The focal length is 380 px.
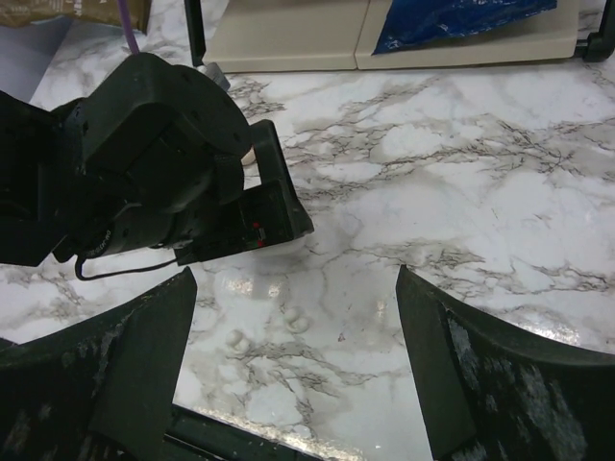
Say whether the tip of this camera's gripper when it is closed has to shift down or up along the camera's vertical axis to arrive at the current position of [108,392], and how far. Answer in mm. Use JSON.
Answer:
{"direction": "down", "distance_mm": 18}

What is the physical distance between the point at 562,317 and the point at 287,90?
1.333ft

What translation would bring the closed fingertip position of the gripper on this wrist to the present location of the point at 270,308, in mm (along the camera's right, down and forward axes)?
(-36, 62, 255)

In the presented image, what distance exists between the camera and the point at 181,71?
0.623 feet

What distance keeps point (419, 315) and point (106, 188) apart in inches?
6.39

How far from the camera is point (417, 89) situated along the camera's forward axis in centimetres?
44.3

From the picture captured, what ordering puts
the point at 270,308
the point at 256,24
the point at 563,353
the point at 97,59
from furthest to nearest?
the point at 97,59
the point at 256,24
the point at 270,308
the point at 563,353

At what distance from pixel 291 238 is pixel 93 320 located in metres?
0.21

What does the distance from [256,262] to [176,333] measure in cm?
30.0

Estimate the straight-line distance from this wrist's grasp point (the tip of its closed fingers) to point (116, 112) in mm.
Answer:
114

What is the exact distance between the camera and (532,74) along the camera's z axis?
0.40m

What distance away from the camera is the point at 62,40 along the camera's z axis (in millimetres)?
772

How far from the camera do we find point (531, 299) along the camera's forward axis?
0.33 metres

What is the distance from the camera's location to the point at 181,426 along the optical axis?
39.0cm

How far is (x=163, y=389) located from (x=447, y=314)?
0.09m

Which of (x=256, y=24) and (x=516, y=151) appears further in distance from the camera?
(x=256, y=24)

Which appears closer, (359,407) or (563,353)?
(563,353)

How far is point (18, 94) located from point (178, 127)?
771mm

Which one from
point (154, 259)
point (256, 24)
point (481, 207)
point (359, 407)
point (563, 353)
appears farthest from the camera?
point (256, 24)

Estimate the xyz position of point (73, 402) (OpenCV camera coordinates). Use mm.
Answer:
(-47, 34, 75)

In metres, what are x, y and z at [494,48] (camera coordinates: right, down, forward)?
(0.196, -0.195, 0.396)

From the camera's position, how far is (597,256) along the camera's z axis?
32.4cm

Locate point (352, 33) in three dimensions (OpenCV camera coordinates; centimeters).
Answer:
(5.3, -25.1, 47.3)

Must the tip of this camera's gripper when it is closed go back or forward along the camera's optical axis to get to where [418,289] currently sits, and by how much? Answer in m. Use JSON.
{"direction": "back", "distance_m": 0.027}

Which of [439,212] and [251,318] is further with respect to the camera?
[251,318]

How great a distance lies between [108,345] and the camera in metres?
0.09

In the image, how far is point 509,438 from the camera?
0.07m
